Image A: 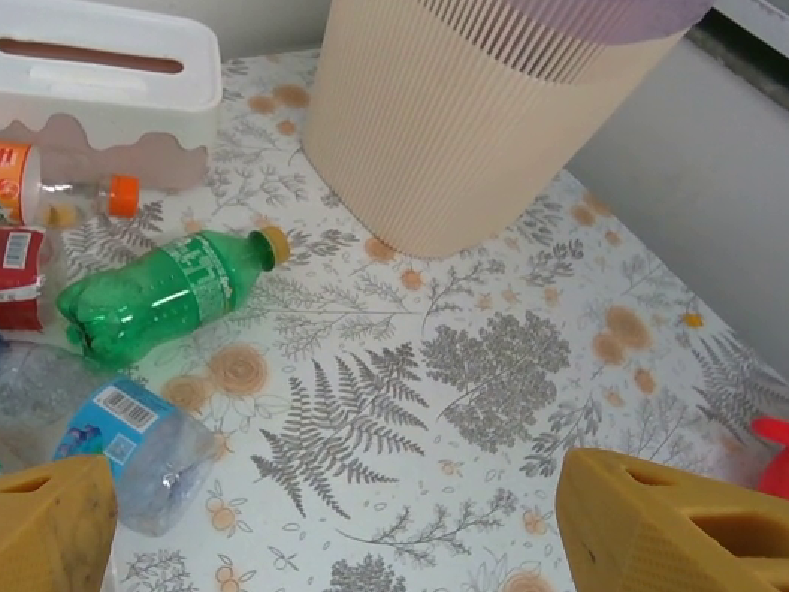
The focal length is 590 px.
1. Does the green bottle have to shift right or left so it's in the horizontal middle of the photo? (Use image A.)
right
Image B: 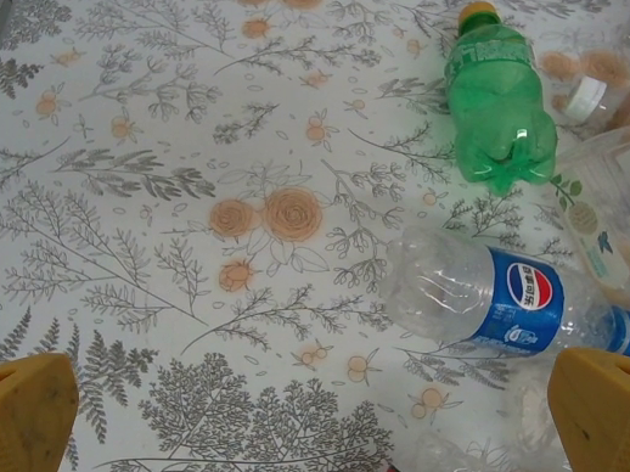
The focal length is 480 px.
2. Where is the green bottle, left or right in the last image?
right
